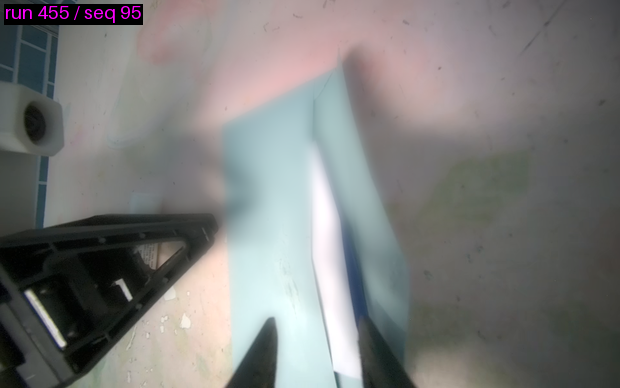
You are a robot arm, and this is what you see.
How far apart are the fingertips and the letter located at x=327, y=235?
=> Approximately 5.3 centimeters
